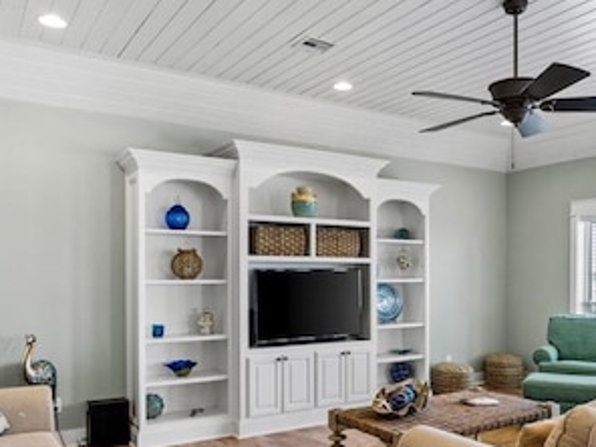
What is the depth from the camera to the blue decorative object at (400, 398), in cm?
356.4
